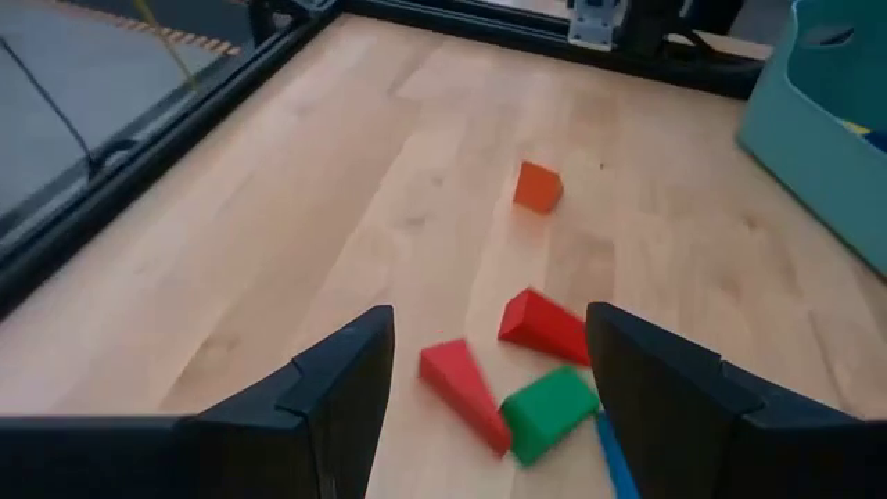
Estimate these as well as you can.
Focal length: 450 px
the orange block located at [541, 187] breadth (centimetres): 3.5
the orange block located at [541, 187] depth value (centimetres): 34.3
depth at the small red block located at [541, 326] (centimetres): 26.7
